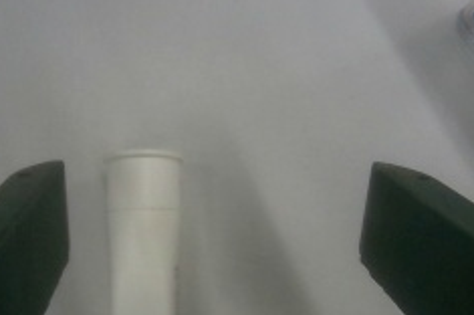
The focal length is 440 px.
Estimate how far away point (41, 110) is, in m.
0.169
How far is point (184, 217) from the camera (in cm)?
15.7
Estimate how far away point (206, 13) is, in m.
0.175
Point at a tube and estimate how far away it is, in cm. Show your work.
Position in the image: (144, 257)
Edges: (111, 274), (174, 274)
Size in pixels = 174 − 111 = 63 px
Physical size ≈ 1.9 cm
Distance = focal length × physical size ÷ size in pixels = 440 × 1.9 ÷ 63 = 13.3 cm
